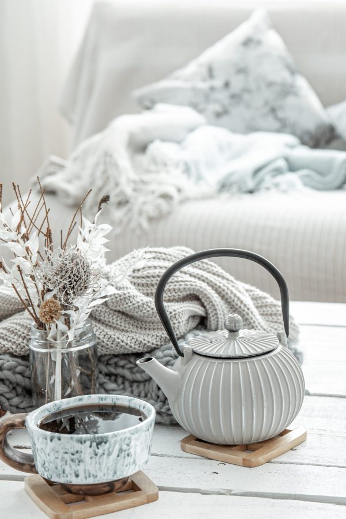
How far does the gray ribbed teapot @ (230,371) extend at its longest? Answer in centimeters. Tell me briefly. I'd put the gray ribbed teapot @ (230,371) at 20 centimetres.
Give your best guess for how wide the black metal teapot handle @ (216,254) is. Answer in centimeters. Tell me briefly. Roughly 14 centimetres.
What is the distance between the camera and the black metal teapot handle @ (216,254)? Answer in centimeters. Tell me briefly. 109 centimetres from the camera.
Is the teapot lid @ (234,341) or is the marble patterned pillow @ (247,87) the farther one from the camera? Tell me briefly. The marble patterned pillow.
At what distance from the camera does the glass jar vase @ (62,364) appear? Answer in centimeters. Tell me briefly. The glass jar vase @ (62,364) sits about 110 centimetres away.
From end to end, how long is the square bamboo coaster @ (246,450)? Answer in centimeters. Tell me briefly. It measures roughly 13 centimetres.
